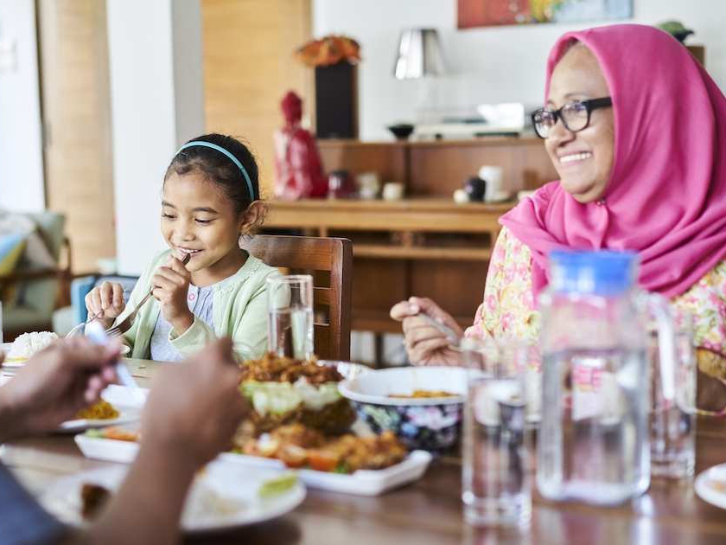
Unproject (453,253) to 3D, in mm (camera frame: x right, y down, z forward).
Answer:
(402, -87, 4172)

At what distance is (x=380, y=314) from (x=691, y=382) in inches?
141

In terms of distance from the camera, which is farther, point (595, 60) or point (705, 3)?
point (705, 3)

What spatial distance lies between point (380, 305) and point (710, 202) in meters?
3.08

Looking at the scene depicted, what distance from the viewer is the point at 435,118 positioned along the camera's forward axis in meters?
4.94

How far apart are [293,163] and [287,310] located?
3254 mm

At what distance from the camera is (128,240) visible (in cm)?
356

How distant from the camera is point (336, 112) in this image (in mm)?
4714

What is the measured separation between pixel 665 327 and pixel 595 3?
3945mm

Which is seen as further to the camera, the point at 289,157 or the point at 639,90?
the point at 289,157

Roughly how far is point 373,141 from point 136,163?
4.89 feet

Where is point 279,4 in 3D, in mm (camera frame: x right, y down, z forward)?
(-534, -1709, 5909)

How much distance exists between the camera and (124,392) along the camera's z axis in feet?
4.40

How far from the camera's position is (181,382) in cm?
76

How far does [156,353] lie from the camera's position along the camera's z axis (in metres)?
1.96

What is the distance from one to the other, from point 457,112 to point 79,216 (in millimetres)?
2171

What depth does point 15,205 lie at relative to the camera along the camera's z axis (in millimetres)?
5109

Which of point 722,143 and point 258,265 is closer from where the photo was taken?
point 722,143

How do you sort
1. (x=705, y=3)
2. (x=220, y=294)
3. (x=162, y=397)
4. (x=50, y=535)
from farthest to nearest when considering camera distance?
1. (x=705, y=3)
2. (x=220, y=294)
3. (x=162, y=397)
4. (x=50, y=535)

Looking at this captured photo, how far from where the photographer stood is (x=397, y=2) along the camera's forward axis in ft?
16.3

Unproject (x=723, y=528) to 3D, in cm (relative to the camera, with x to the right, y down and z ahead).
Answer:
(32, 23, 85)

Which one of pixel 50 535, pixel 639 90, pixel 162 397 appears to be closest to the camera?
pixel 50 535

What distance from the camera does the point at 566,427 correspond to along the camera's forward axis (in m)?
0.88
